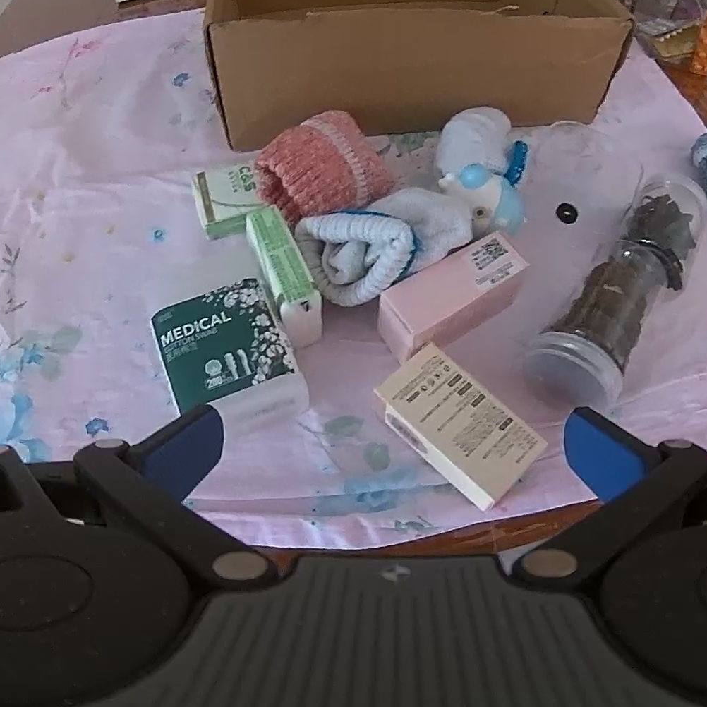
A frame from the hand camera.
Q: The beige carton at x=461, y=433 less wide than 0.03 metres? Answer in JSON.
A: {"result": false}
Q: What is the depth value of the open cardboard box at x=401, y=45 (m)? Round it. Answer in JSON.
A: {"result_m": 0.30}
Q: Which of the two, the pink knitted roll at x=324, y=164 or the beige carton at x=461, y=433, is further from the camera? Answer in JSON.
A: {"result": "pink knitted roll"}
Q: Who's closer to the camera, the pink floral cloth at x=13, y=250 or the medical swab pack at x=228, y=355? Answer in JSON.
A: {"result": "medical swab pack"}
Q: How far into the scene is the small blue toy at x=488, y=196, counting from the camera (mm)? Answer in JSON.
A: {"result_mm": 288}
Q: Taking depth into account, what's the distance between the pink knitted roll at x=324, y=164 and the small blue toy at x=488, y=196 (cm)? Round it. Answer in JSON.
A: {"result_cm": 9}
